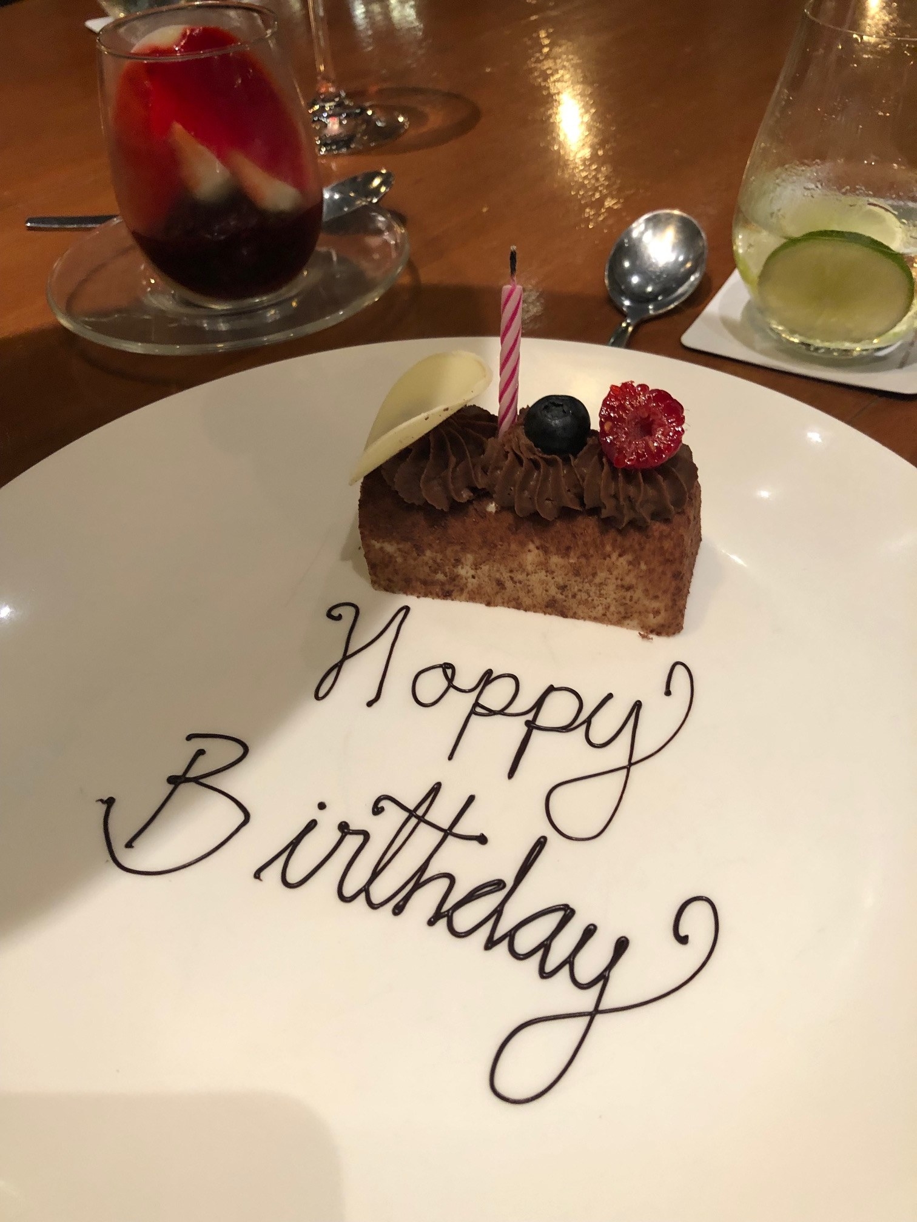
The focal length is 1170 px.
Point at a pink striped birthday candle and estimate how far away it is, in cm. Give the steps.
Location: (509, 348)
Opposite edges: (501, 434), (513, 246)
Apparent span = √((513 - 501)² + (434 - 246)²) = 188 px
Physical span ≈ 5.0 cm
Depth = focal length × physical span / apparent span = 1170 × 5.0 / 188 = 31.1 cm
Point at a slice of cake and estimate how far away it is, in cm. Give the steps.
Location: (536, 507)
Opposite edges: (355, 478), (700, 524)
Apparent span = √((700 - 355)² + (524 - 478)²) = 348 px
Physical span ≈ 9.6 cm
Depth = focal length × physical span / apparent span = 1170 × 9.6 / 348 = 32.3 cm
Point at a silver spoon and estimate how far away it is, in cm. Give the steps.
Location: (330, 203)
Opposite edges: (26, 225), (389, 188)
Apparent span = √((389 - 26)² + (225 - 188)²) = 365 px
Physical span ≈ 14.5 cm
Depth = focal length × physical span / apparent span = 1170 × 14.5 / 365 = 46.5 cm
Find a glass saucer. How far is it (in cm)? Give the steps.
Location: (185, 327)
Opposite edges: (53, 310), (403, 268)
Apparent span = √((403 - 53)² + (310 - 268)²) = 353 px
Physical span ≈ 12.7 cm
Depth = focal length × physical span / apparent span = 1170 × 12.7 / 353 = 42.1 cm
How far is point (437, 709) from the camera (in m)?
0.313
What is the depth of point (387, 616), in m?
0.339
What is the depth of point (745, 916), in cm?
26.6
